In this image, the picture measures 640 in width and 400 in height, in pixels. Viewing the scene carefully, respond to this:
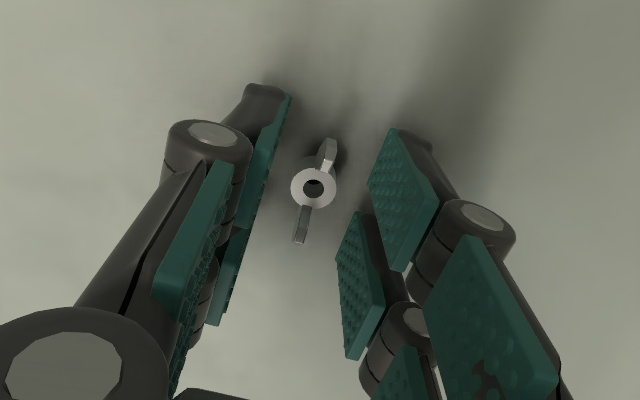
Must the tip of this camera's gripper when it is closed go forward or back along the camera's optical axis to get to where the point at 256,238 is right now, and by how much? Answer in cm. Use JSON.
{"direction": "forward", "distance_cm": 3.4}

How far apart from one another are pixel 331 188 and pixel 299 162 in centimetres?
1.4

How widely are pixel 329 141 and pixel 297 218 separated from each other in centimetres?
2.9

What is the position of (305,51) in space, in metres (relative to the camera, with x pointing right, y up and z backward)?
(-0.004, 0.044, -0.133)

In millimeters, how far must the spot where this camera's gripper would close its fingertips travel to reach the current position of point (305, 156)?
26

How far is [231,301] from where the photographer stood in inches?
6.97

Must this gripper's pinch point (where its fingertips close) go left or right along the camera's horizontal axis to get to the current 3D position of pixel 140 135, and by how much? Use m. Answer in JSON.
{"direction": "left", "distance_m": 0.056}

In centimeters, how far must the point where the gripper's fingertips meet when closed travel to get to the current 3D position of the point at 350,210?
3.1

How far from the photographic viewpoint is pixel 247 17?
12.9 centimetres

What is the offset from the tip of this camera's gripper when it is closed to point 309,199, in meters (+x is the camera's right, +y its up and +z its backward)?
(-0.002, 0.003, -0.016)

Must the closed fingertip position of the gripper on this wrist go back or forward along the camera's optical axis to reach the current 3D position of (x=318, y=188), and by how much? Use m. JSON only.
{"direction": "forward", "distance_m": 0.021}

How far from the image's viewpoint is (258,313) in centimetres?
18.0

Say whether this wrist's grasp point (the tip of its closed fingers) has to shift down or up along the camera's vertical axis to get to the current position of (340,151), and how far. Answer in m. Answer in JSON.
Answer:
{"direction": "up", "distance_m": 0.019}

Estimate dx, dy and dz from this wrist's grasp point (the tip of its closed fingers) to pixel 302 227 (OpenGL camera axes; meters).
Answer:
(-0.004, -0.006, -0.011)

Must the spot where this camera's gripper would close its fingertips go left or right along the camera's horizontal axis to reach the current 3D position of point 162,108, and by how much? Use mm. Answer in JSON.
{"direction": "left", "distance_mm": 48}

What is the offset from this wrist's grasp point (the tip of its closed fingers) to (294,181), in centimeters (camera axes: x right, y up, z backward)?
(-0.6, 0.9, -1.3)

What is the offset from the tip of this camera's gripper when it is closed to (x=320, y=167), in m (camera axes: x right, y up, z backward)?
(0.002, 0.012, -0.001)

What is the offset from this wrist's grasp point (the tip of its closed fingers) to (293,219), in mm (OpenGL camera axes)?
(-8, -4, -31)

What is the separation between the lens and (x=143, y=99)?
140 mm
